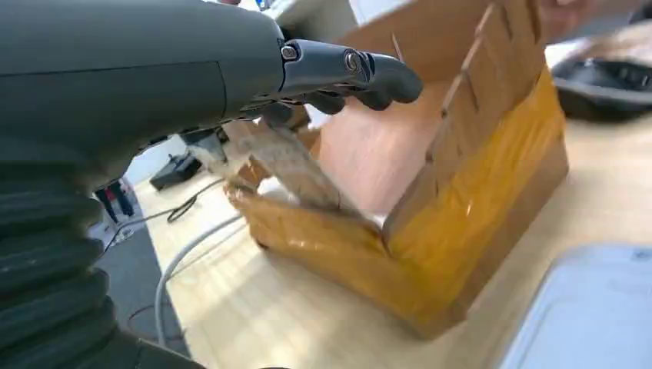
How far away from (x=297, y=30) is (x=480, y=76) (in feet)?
2.420

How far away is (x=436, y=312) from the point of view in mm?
168

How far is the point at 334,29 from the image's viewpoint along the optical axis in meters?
0.721

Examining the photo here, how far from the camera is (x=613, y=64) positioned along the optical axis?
29.5 centimetres

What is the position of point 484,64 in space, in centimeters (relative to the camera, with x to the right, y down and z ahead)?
(7.0, -5.9, 15.5)

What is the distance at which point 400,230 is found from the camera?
142 millimetres

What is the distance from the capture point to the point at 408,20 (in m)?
0.244

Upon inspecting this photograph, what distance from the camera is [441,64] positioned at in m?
0.244

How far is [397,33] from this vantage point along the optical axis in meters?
0.256

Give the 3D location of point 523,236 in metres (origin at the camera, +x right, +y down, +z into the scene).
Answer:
(0.119, 0.029, 0.206)

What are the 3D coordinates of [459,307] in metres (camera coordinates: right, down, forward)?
(0.066, 0.062, 0.172)

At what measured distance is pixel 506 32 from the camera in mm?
163

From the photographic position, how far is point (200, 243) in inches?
16.42
